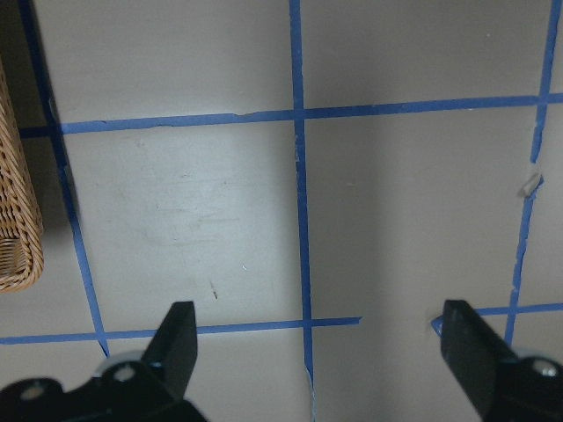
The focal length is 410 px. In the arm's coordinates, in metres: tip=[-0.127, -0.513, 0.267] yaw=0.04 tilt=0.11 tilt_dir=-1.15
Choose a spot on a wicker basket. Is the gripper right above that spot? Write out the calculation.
Wicker basket: pixel (20, 215)
Spot straight below the gripper: (294, 167)
Offset right in the picture ~ -0.239 m
Offset up in the picture ~ -0.020 m
Picture right, in the arm's axes = (cos(yaw), sin(yaw)) = (cos(0.04), sin(0.04)) = (0.999, 0.040)
Picture up, in the arm's axes = (-sin(yaw), cos(yaw)) = (-0.040, 0.999)
Move = offset right * picture right + offset up * picture up = -0.239 * (0.999, 0.040) + (-0.020) * (-0.040, 0.999) = (-0.238, -0.030) m
Target = tip + move = (-0.127, -0.513) + (-0.238, -0.030) = (-0.365, -0.543) m
Length of the move = sqrt((-0.238)**2 + (-0.030)**2) = 0.240 m
Lined up (within 0.02 m)? 0.240 >= 0.02, so no
